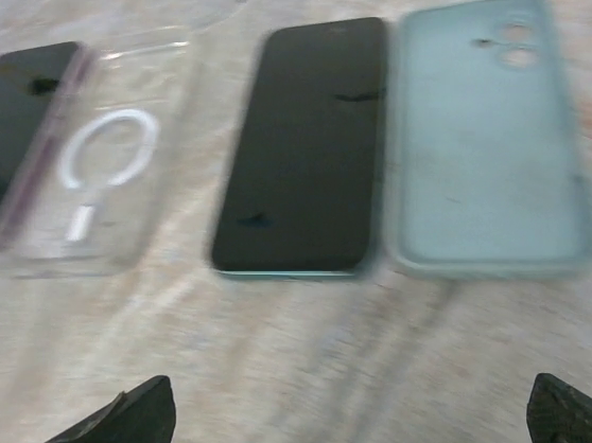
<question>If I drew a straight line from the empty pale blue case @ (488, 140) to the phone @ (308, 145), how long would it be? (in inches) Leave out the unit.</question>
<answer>3.1</answer>
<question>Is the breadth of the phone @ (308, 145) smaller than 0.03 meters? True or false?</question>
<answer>False.</answer>
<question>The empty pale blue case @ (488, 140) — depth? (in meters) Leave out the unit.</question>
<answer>0.179</answer>
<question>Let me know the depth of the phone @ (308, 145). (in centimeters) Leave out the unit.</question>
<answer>18.5</answer>
